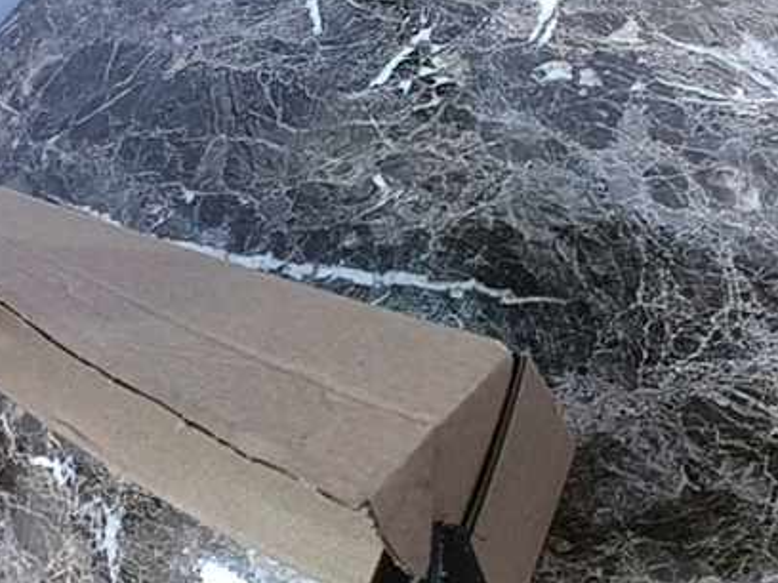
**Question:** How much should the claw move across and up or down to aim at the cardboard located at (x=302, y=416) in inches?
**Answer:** Shift it 0.7 inches to the left and 1.0 inches up.

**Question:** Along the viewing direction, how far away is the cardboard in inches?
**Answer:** Its depth is about 3.4 inches.

